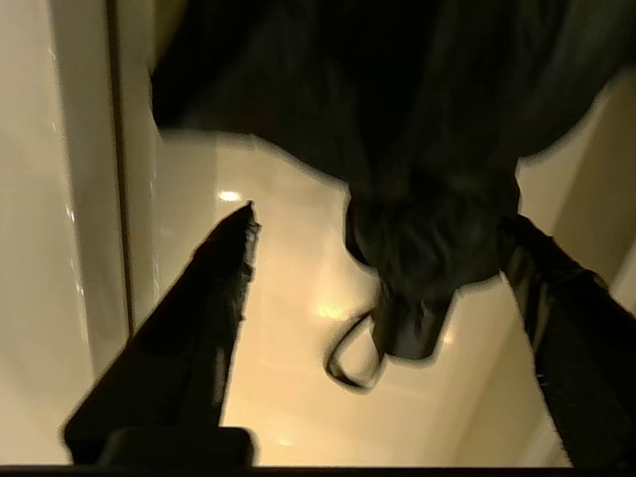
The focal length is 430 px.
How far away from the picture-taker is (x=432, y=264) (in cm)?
17.2

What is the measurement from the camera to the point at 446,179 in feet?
0.519

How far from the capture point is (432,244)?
0.553 ft

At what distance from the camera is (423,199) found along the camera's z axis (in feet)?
0.539

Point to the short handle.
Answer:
[408, 325]

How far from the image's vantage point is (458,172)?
15.5 cm

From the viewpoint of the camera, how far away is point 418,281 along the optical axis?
17.7 centimetres
